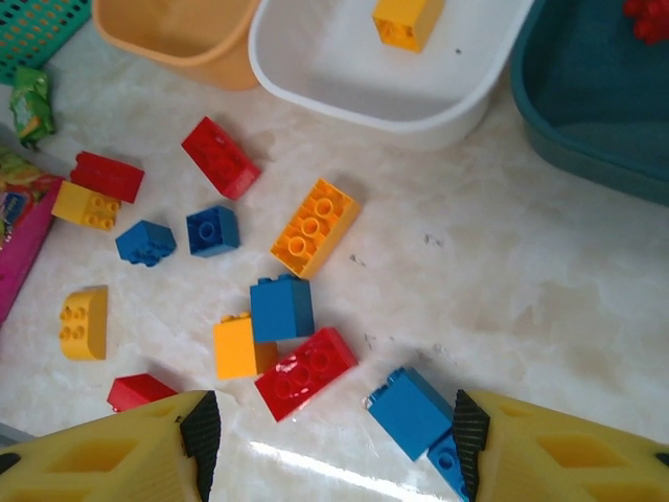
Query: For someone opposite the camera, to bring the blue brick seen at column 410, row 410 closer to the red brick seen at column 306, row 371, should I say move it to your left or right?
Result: Right.
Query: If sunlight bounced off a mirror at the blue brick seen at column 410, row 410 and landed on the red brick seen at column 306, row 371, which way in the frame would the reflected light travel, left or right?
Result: Left.
